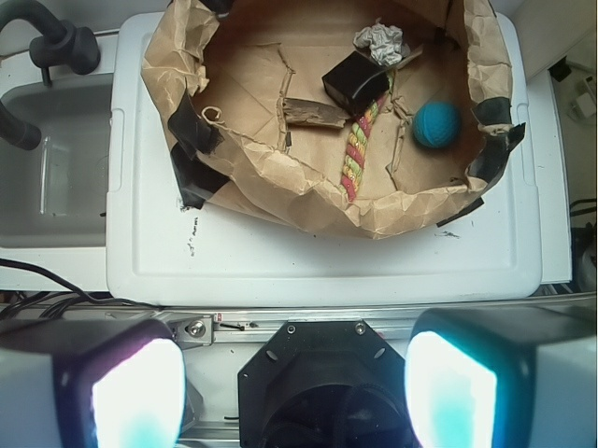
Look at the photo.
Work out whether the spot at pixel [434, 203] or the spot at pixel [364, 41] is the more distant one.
the spot at pixel [364, 41]

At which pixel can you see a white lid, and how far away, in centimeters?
[328, 261], 28.0 centimeters

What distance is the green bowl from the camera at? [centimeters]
No green bowl in view, so I can't say.

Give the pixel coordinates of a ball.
[437, 123]

